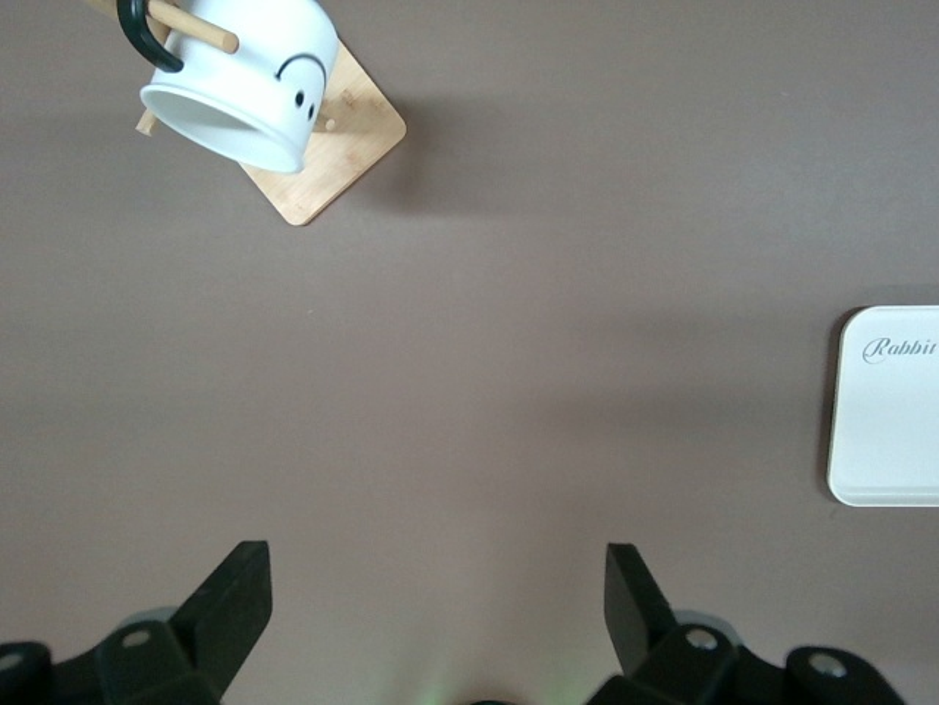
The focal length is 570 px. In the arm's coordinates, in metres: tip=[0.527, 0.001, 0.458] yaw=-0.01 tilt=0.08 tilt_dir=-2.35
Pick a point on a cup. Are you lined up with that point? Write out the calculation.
Cup: pixel (245, 103)
Spot straight below the gripper: (489, 352)
Offset right in the picture ≈ -0.119 m
Offset up in the picture ≈ 0.181 m
Picture right, in the arm's axes = (cos(yaw), sin(yaw)) = (cos(-0.01), sin(-0.01)) = (1.000, -0.010)
Picture up, in the arm's axes = (-sin(yaw), cos(yaw)) = (0.010, 1.000)
Move = offset right · picture right + offset up · picture up = -0.119 · (1.000, -0.010) + 0.181 · (0.010, 1.000) = (-0.117, 0.182) m
New position = tip + move = (0.527, 0.001) + (-0.117, 0.182) = (0.410, 0.183) m
Distance to move = √((-0.117)² + 0.182²) = 0.216 m
Lined up (within 0.02 m)? 0.216 ≥ 0.02, so no
